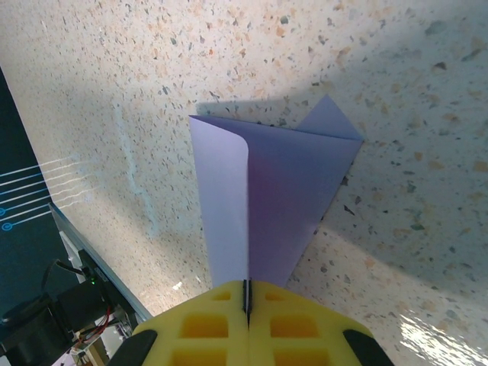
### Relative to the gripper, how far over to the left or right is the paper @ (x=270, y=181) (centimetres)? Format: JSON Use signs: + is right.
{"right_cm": 0.7}

